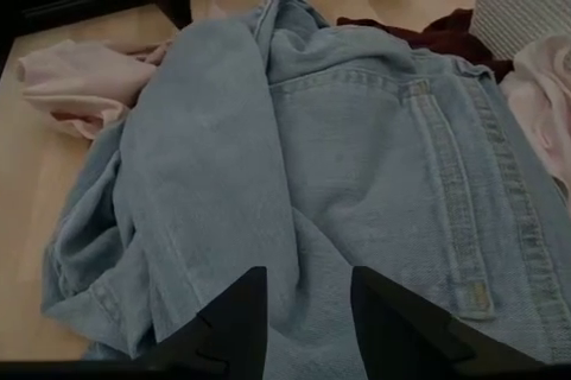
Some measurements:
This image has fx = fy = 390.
Prompt: Say whether the denim is less than 20 centimeters from the pincer tips. Answer yes or no.
Response: yes

Prompt: How much do I need to move up or down, in my own frame, to center the gripper on the pale pink-white garment seen at (563, 131)? I need it in centimeters. Number only. Use signs: + is up.
Response: 2.6

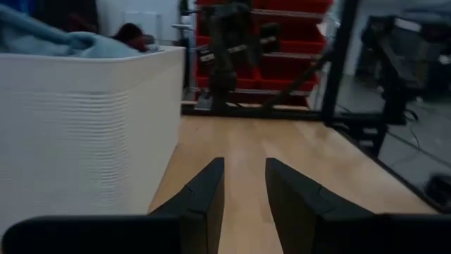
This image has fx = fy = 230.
Prompt: Say whether the light blue garment seen at (29, 37) is less than 13 centimeters from the pincer tips. Answer yes or no.
Response: no

